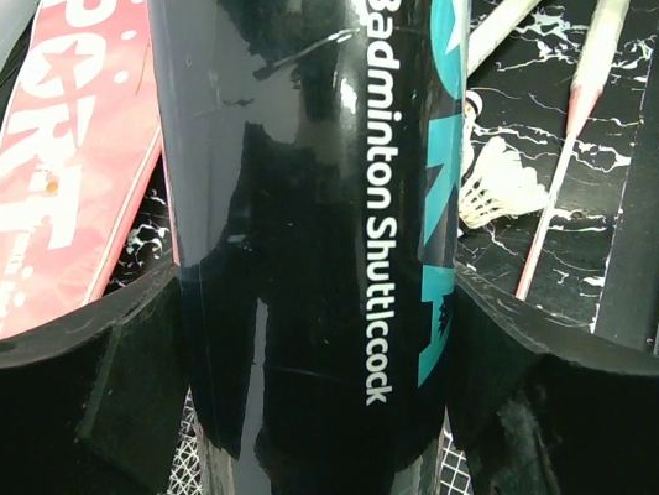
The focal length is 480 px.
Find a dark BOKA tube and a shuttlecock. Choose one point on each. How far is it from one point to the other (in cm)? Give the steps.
Dark BOKA tube: pixel (310, 19), depth ≈ 7.8 cm
Shuttlecock: pixel (502, 188), depth ≈ 35.0 cm
Offset in the image plane ≈ 13.5 cm
Depth offset = 35.0 - 7.8 = 27.2 cm
Total distance = √(offset in the image plane² + depth offset²) = √(13.5² + 27.2²) = 30.4 cm
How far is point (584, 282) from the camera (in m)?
0.347
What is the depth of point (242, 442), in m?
0.102
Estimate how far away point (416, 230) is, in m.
0.092
